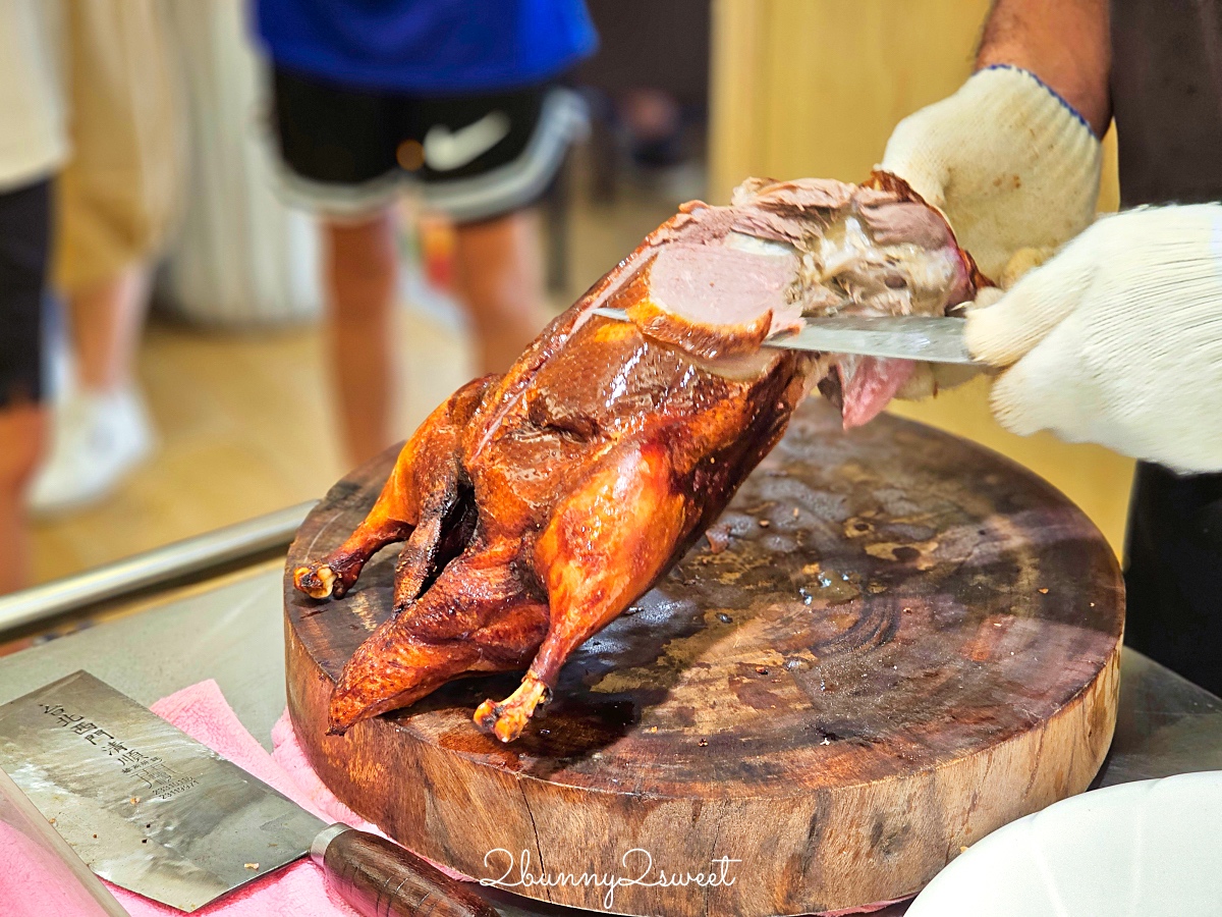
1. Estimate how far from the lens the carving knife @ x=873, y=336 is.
About 103.9 cm.
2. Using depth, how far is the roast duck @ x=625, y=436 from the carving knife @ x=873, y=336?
About 14.2 cm.
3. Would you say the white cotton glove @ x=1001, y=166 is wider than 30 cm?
No.
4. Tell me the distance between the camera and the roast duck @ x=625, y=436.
About 104.9 cm.
